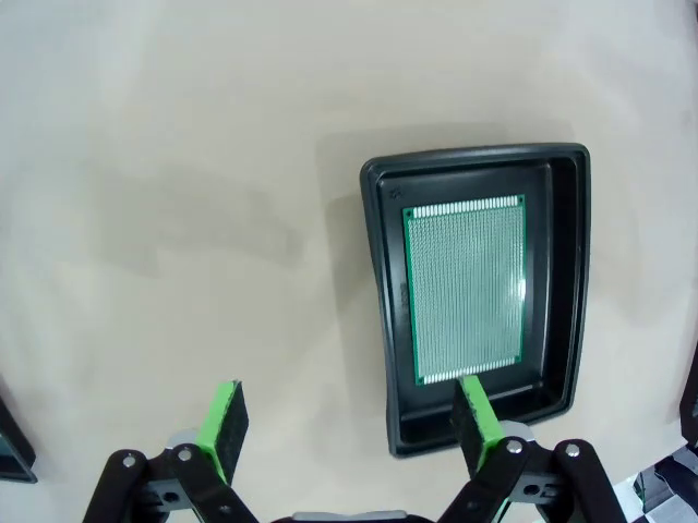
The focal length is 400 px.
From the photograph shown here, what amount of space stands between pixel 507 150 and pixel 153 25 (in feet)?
0.698

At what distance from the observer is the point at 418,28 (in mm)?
194

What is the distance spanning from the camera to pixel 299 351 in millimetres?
244

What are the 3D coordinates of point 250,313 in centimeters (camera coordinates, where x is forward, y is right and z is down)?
(23.3, -6.0, 2.9)

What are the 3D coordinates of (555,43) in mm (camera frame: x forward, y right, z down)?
(200, 134, -145)

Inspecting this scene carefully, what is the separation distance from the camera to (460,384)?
12.7cm

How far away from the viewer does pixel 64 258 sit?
211mm

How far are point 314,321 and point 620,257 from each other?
23.0cm

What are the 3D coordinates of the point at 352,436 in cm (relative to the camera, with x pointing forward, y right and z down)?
(26.8, 0.3, 12.4)

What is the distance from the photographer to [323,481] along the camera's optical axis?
28.0 centimetres

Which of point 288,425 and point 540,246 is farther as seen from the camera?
point 288,425

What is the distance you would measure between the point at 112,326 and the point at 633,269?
15.13 inches

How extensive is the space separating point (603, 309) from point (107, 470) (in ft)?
1.047

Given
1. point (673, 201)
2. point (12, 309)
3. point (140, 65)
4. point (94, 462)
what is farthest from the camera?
point (94, 462)

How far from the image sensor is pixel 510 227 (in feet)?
0.757

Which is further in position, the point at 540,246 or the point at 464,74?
the point at 540,246

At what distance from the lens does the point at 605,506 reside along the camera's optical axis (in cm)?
6.7

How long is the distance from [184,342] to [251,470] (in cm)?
11.9

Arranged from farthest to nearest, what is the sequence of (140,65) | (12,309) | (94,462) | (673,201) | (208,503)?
(94,462)
(673,201)
(12,309)
(140,65)
(208,503)

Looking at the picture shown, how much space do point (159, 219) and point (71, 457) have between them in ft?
0.808

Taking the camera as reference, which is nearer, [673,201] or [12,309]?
[12,309]

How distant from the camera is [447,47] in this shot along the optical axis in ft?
0.650

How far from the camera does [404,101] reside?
20.6 centimetres
